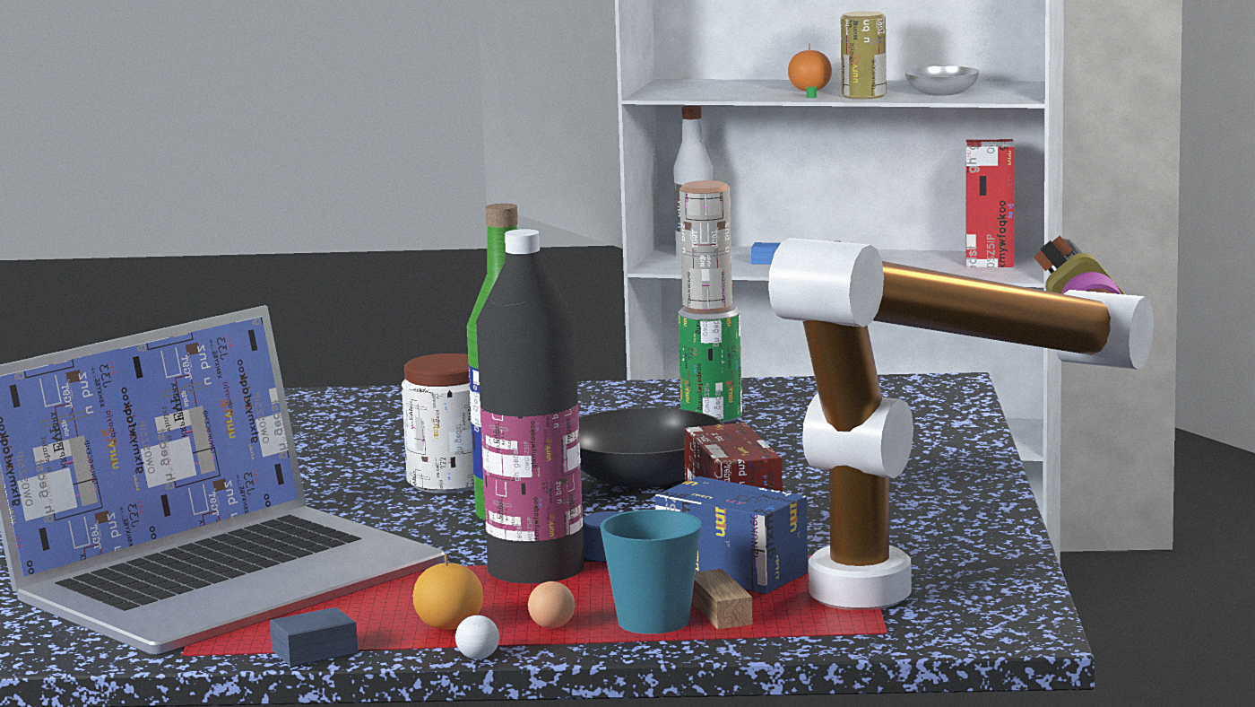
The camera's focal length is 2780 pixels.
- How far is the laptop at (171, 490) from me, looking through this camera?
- 2.60 m
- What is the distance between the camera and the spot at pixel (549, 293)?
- 2.45 m
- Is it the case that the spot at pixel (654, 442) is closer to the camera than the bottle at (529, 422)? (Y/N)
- N
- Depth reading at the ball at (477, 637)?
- 2.29 m
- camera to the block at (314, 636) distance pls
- 2.30 m
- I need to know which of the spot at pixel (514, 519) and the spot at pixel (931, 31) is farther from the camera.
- The spot at pixel (931, 31)
